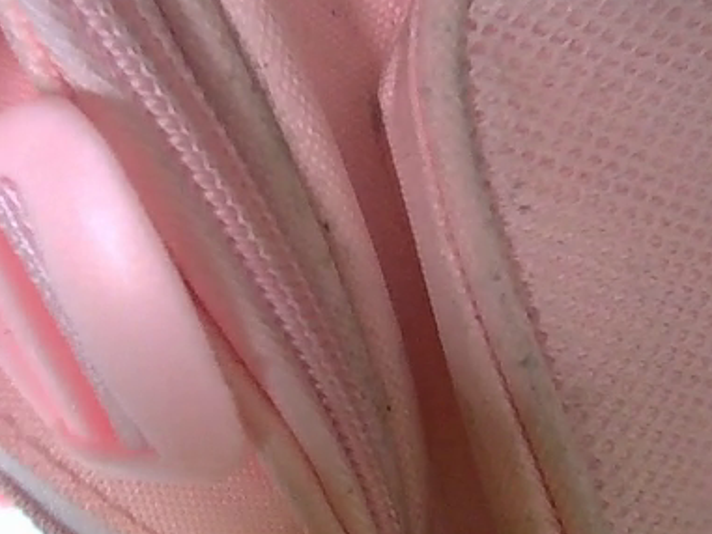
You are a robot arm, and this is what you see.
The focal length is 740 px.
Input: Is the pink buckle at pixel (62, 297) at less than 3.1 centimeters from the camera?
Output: Nope
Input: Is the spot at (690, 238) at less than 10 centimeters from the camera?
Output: Yep
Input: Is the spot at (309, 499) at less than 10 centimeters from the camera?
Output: Yep
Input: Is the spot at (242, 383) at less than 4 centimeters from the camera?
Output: Nope
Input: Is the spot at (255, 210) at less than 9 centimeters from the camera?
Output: Yep
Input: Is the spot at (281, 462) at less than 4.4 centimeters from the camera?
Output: Nope
